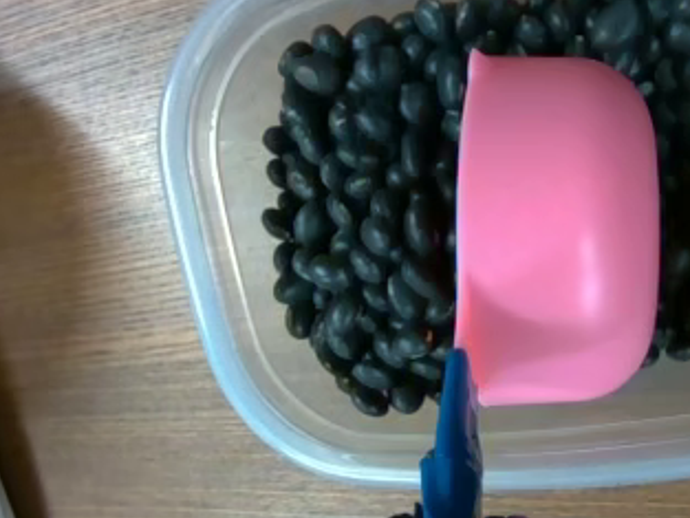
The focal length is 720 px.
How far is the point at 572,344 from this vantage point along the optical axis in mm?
126

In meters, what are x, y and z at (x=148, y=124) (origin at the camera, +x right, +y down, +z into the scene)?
(-0.066, -0.046, 0.265)

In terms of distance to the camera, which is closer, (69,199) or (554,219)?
(554,219)

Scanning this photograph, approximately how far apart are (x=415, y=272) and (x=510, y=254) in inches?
1.46

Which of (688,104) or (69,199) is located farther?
(69,199)

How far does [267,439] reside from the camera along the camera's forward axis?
0.170 meters

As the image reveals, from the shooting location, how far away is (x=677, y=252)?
0.149 m

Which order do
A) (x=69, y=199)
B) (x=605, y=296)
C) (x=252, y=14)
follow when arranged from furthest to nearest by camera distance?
(x=69, y=199) → (x=252, y=14) → (x=605, y=296)

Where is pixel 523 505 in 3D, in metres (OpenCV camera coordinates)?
(0.058, 0.080, 0.223)

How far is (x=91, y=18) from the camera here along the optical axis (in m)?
0.269

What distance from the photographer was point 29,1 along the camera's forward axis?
0.280 meters

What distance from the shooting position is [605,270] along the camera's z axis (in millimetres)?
124

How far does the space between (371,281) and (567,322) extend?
5.7 cm

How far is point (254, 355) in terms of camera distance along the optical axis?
175mm

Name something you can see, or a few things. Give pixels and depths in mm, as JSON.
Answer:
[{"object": "pink scoop", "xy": [554, 225], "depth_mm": 126}]

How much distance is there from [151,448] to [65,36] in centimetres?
15.5

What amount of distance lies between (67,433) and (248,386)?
16.7 cm

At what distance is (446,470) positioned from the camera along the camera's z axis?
83 millimetres
